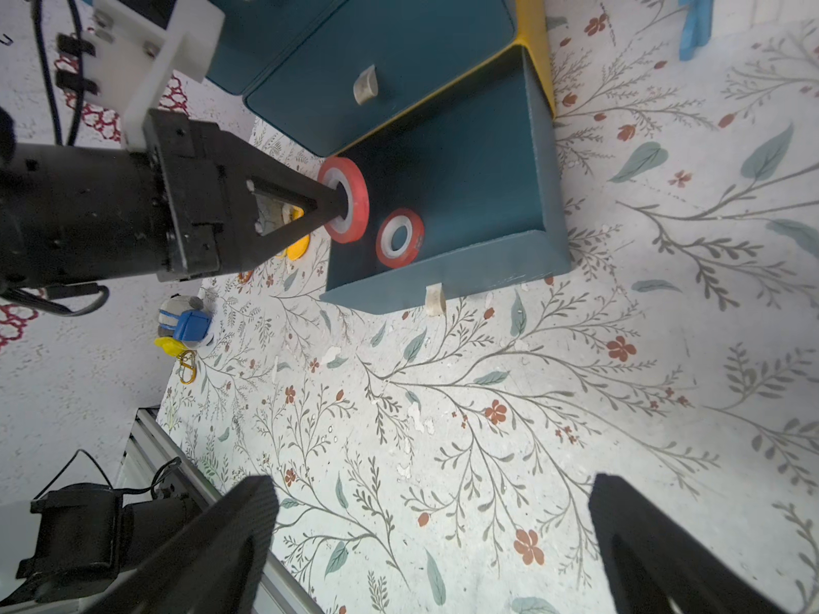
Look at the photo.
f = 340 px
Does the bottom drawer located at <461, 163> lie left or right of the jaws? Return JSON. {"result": "right"}
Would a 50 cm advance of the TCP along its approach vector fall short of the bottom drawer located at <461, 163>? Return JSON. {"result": false}
